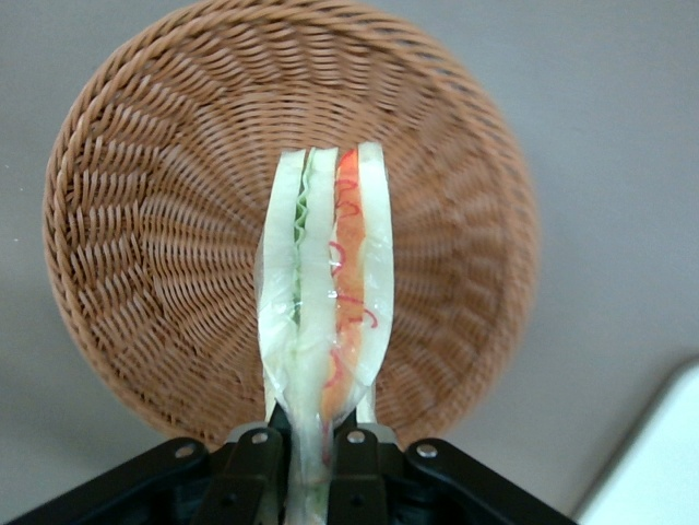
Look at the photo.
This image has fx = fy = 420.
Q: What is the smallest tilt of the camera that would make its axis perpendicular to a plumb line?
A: about 76°
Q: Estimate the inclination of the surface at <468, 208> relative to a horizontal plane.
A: about 60°
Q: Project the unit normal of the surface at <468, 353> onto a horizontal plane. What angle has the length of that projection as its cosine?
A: about 26°
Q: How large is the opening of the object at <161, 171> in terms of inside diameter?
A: about 265 mm
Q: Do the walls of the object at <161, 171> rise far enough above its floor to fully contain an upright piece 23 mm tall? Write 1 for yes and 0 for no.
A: 1
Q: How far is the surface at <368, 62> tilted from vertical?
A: about 29°
